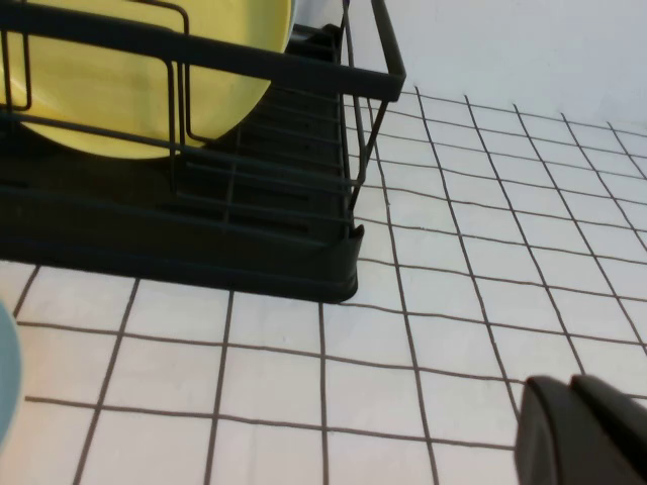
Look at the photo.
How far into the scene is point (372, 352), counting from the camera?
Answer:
~27.0 cm
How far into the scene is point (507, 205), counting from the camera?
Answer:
~38.2 cm
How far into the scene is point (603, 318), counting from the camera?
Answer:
~32.2 cm
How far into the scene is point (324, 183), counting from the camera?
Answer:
~34.1 cm
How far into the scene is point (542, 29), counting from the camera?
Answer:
~45.8 cm
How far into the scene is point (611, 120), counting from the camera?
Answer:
~50.8 cm
